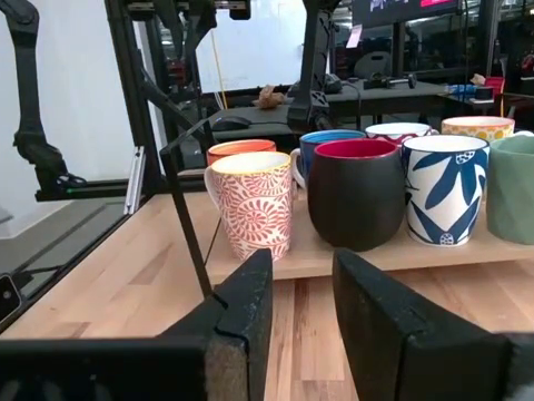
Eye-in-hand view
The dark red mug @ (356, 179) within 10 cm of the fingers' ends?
No

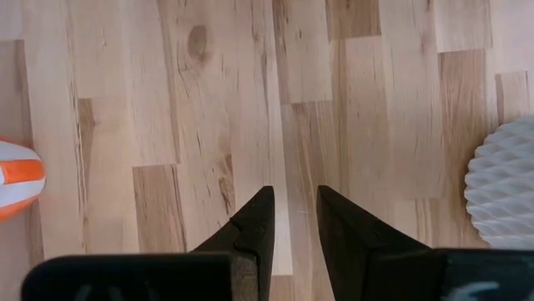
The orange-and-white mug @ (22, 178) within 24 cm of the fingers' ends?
Yes

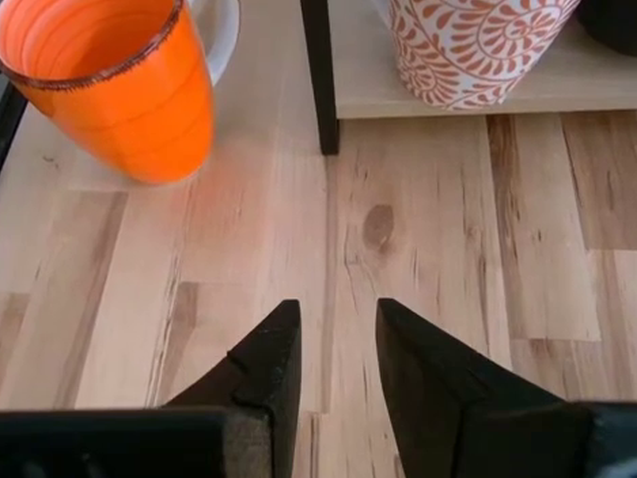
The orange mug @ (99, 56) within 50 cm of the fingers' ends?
Yes

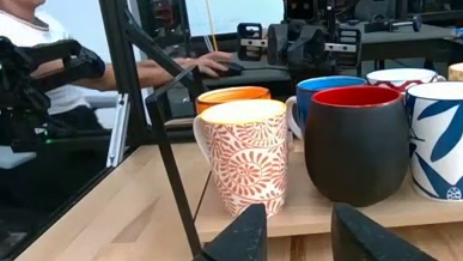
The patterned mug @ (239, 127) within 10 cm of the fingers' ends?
No

